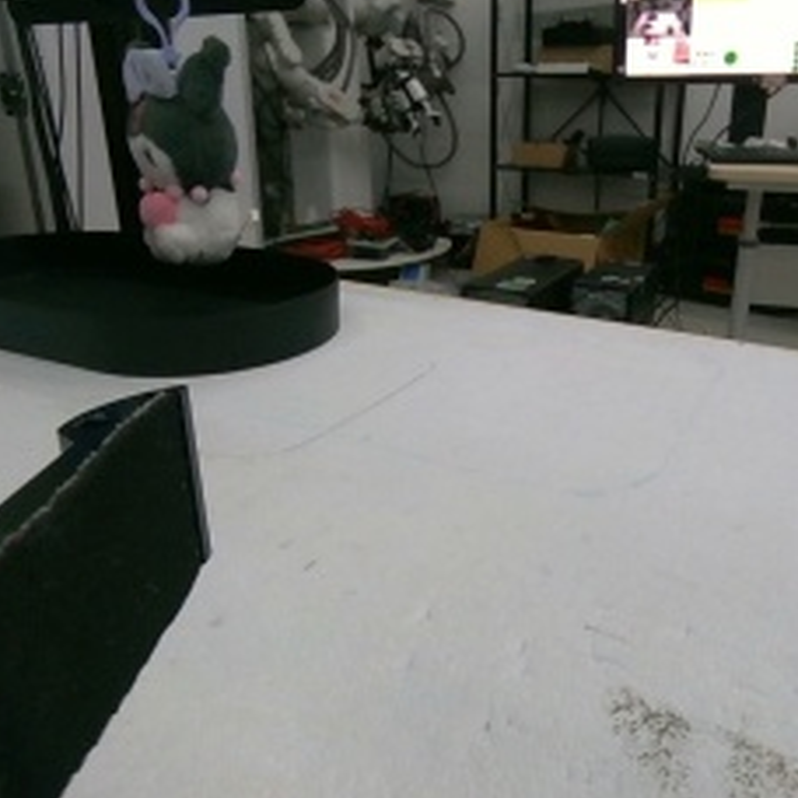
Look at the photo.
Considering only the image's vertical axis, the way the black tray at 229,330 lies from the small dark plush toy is down.
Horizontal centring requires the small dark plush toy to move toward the right.
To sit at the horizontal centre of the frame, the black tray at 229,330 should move right.
